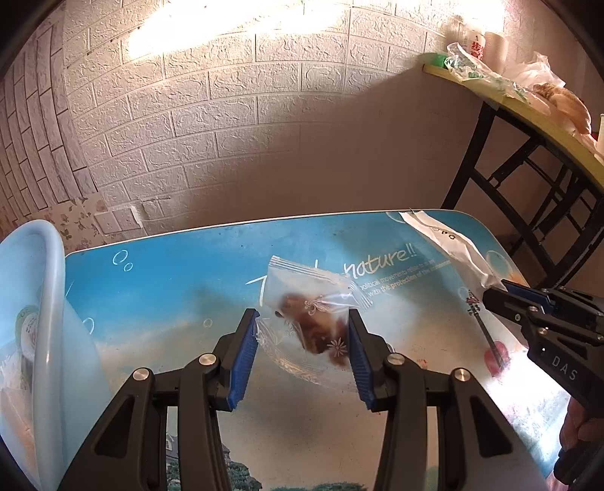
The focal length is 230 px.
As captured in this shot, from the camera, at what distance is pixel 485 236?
0.769 feet

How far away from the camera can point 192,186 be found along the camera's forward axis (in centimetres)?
55.0

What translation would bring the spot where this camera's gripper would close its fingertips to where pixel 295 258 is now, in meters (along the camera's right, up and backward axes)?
(-0.005, 0.033, -0.063)

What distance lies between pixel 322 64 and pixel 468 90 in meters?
0.439

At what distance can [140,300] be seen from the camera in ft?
0.509

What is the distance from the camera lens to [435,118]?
0.483 metres

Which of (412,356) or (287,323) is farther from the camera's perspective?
(412,356)

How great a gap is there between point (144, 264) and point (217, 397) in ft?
0.565

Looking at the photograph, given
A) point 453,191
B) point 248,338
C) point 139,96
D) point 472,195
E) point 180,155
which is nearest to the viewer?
point 248,338

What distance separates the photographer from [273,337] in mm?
115

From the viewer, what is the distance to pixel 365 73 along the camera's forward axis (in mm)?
393

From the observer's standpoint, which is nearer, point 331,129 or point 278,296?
point 278,296

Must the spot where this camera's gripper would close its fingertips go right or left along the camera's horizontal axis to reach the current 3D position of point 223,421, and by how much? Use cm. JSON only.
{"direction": "left", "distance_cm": 4.6}

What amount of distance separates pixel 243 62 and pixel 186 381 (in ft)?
1.741

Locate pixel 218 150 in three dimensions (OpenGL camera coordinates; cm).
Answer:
(-20.2, 25.4, -49.4)

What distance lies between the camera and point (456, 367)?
0.422 ft

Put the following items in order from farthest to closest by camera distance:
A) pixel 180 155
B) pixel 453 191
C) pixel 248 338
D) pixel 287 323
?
pixel 453 191, pixel 180 155, pixel 287 323, pixel 248 338

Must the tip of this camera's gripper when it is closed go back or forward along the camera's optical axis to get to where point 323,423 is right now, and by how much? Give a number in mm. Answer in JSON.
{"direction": "back", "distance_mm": 22}

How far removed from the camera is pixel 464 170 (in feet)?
1.646

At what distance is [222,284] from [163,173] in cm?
50.4

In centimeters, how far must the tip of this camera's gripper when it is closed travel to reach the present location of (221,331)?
5.9

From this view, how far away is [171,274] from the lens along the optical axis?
17.5 centimetres

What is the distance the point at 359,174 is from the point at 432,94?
324mm

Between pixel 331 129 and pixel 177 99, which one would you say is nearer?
pixel 177 99

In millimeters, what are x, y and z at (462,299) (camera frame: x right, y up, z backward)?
(145, -39, -170)

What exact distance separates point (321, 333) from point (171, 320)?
11.1 cm

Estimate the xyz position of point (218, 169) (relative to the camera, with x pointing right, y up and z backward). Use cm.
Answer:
(-21.2, 21.9, -53.2)
